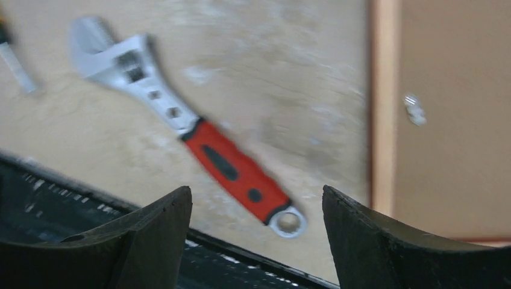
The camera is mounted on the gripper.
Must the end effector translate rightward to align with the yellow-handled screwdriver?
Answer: No.
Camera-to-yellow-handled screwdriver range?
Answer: 0.235 m.
